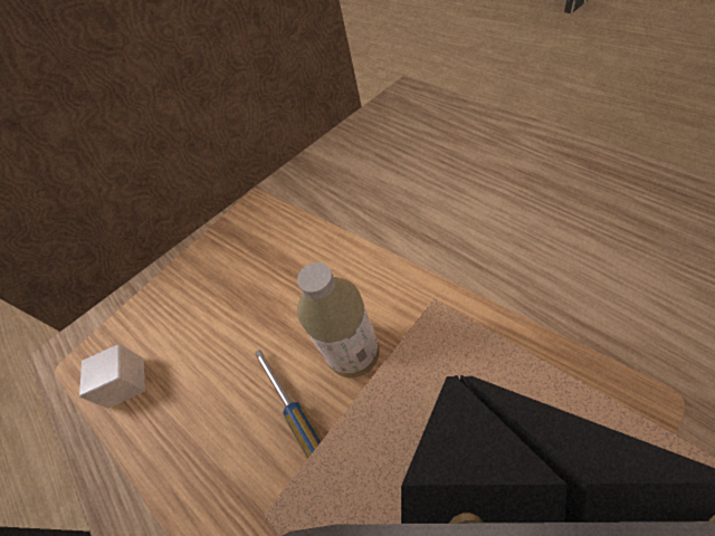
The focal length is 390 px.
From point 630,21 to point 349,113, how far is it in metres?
1.79

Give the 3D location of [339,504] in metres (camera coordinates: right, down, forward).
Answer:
(-0.015, 0.191, 0.316)

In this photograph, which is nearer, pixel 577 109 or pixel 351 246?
pixel 351 246

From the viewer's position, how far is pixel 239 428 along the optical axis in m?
0.43

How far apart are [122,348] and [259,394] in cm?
17.9

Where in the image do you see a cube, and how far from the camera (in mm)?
(112, 376), 443 mm

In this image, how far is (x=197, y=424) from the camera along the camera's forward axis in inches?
17.32

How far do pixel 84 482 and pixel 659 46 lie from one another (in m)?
2.40

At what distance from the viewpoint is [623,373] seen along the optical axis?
38.2cm

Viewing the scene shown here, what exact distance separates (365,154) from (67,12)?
0.45 metres

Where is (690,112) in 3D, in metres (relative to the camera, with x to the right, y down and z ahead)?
(1.237, -0.578, 1.448)

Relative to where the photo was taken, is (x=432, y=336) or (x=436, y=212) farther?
(x=436, y=212)

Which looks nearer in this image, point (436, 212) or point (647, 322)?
point (647, 322)

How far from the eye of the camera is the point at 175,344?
510 mm

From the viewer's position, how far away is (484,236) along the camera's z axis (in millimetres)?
513

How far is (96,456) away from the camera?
17.49 inches

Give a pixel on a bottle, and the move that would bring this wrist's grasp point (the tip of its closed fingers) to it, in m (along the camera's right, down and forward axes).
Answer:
[336, 321], offset (-0.050, 0.006, 0.220)

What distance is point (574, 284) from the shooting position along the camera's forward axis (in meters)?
0.45

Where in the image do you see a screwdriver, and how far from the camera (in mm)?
(293, 413), 404 mm

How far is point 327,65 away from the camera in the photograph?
0.84 m
